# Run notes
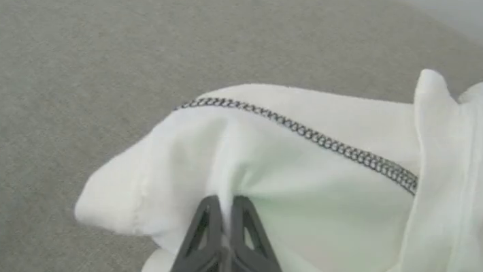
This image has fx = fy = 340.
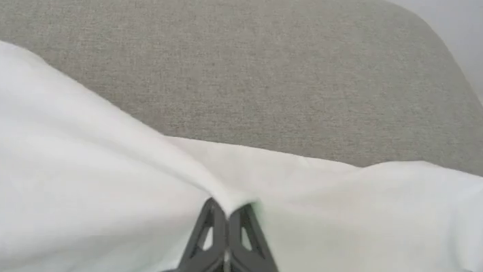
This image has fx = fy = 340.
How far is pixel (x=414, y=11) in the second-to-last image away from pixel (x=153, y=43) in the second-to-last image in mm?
232

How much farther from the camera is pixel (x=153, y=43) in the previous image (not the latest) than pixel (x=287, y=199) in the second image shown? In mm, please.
67

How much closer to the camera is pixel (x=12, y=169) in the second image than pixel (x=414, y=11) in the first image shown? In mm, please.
175

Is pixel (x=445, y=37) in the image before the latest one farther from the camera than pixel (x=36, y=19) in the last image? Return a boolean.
true

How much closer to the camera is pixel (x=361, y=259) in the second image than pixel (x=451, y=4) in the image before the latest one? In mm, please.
223

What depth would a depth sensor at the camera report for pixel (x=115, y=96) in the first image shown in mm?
230

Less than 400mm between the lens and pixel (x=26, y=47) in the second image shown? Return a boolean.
true

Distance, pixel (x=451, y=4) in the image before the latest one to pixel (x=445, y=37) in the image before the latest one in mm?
151

